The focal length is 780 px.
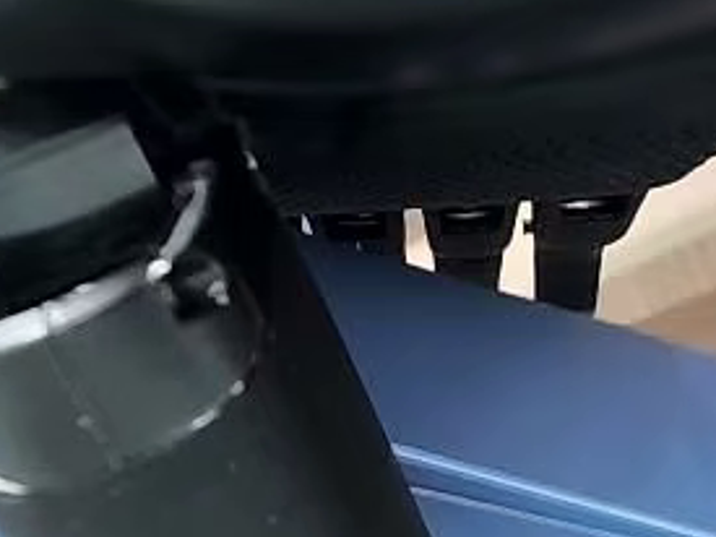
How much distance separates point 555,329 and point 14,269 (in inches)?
2.81

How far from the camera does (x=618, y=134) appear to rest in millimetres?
68

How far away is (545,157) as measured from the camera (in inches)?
2.81

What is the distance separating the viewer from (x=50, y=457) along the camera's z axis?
0.180ft

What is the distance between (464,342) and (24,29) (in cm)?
6.4

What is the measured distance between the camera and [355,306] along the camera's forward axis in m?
0.099

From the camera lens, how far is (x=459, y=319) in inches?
4.02

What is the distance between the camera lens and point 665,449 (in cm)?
10.5

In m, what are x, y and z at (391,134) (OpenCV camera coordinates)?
(0.003, -0.011, 0.068)

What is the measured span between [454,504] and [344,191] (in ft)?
0.140

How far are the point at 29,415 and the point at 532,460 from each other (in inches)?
2.49

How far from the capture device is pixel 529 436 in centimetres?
9.8

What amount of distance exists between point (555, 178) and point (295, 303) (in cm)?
2.8

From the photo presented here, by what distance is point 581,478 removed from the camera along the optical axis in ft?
0.321

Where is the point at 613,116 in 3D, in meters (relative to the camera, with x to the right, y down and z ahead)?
(0.020, -0.012, 0.066)

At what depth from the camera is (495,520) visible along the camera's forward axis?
0.312 ft

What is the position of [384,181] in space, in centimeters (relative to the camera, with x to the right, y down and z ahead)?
(0.2, -0.8, 7.4)
